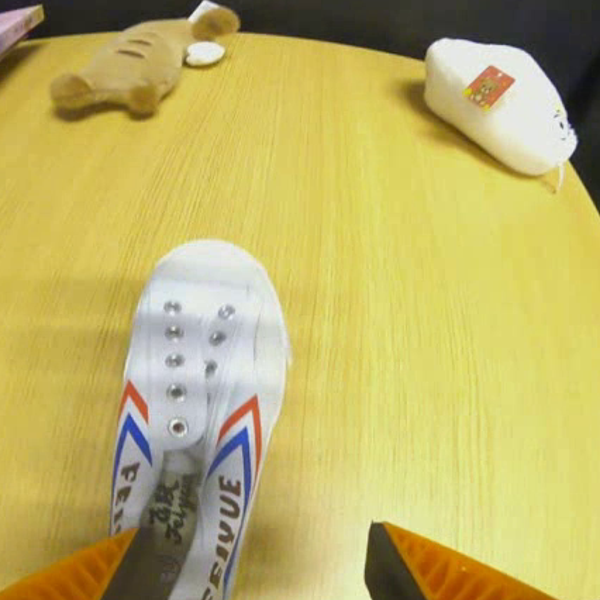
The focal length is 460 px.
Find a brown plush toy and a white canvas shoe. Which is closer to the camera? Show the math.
Brown plush toy: at (131, 73), depth ≈ 34.6 cm
White canvas shoe: at (206, 338), depth ≈ 23.0 cm
Depths: 23.0 < 34.6
Answer: white canvas shoe
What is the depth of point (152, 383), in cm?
21.6
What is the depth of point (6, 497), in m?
0.23
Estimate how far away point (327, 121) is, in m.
0.39
